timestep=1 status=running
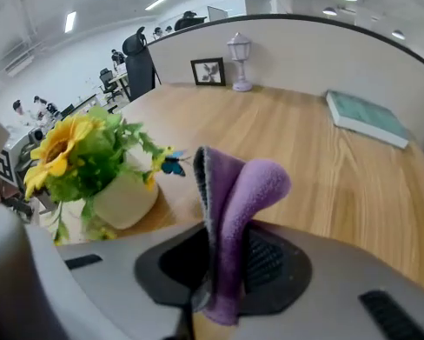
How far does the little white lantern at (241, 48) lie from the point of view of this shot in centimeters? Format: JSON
{"estimate_cm": 28.3}

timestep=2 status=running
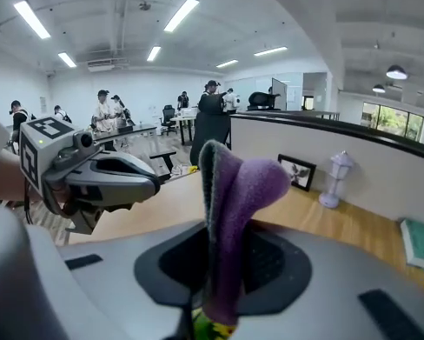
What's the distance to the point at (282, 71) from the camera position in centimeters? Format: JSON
{"estimate_cm": 337.0}

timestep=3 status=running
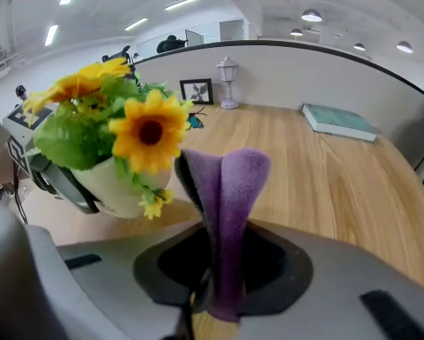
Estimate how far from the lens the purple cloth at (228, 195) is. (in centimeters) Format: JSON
{"estimate_cm": 9.3}

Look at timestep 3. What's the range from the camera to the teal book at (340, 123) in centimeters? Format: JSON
{"estimate_cm": 27.6}

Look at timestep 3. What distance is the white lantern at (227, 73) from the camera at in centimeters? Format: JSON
{"estimate_cm": 37.9}

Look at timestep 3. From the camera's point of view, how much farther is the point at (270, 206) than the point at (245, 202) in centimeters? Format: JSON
{"estimate_cm": 9.6}

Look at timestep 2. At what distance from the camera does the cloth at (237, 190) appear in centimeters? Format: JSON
{"estimate_cm": 8.5}

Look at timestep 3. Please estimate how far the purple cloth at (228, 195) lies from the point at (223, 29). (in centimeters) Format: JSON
{"estimate_cm": 530.6}

